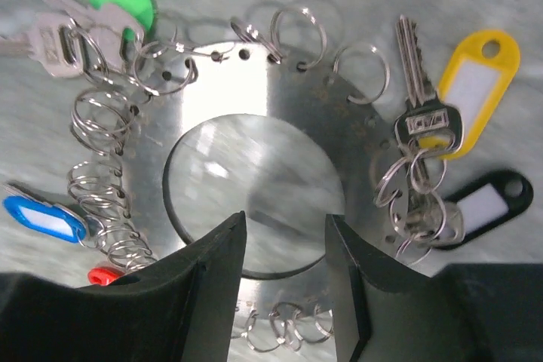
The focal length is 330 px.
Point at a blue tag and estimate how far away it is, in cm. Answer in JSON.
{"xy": [44, 218], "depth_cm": 17.3}
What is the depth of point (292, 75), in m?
0.129
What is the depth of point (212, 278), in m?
0.090
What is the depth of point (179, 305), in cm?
6.6
